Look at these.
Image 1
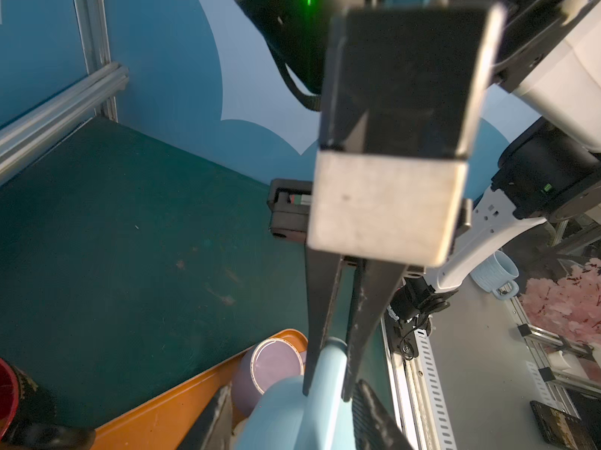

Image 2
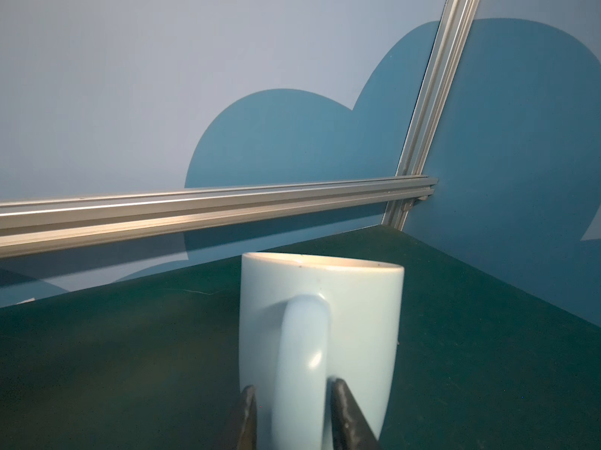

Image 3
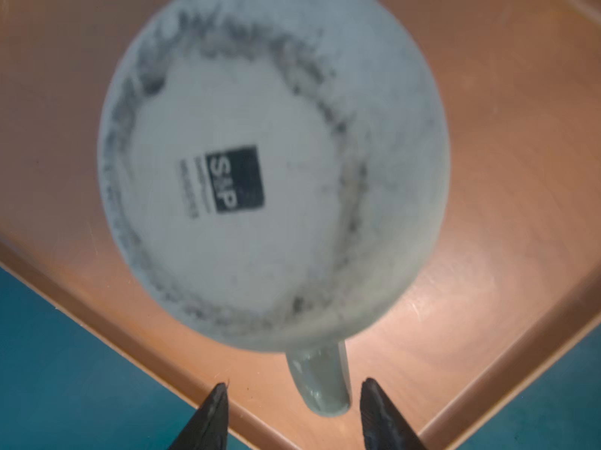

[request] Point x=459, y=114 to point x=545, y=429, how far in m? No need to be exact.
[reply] approx. 0.17 m
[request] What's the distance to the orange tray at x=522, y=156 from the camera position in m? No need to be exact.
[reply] approx. 0.12 m
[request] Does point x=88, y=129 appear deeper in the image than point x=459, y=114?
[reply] yes
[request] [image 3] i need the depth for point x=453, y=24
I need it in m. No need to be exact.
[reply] approx. 0.12 m
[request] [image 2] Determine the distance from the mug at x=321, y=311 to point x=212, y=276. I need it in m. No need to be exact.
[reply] approx. 0.23 m
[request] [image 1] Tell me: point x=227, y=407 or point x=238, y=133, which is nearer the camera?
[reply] point x=227, y=407
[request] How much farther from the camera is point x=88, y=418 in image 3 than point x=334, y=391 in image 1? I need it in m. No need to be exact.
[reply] 0.08 m
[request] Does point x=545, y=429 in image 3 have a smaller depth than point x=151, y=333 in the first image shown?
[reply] yes
